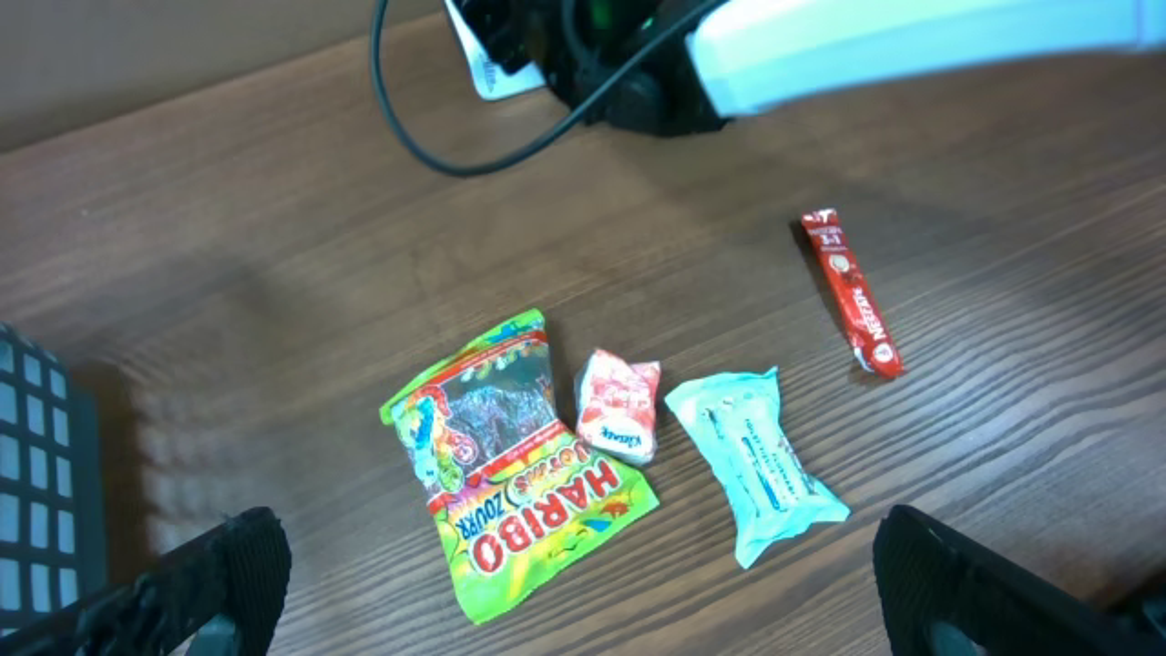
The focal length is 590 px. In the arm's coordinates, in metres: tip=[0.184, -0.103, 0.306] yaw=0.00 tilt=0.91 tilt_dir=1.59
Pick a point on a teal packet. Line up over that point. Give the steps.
Teal packet: pixel (726, 403)
Going straight down, the gripper lands at: (595, 598)
Error right in the image ≈ 0.089 m
Error up in the image ≈ 0.121 m
Image right, in the arm's axes = (cos(yaw), sin(yaw)) = (cos(0.00), sin(0.00)) = (1.000, 0.000)
Image up, in the arm's axes = (-sin(yaw), cos(yaw)) = (0.000, 1.000)
Move = error right × image right + error up × image up = 0.089 × (1.000, 0.000) + 0.121 × (0.000, 1.000) = (0.089, 0.121) m
New position = tip + move = (0.184, -0.103) + (0.089, 0.121) = (0.273, 0.018) m
Length of the move = √(0.089² + 0.121²) = 0.150 m
Lined up to begin with (within 0.02 m)? 0.150 ≥ 0.02, so no
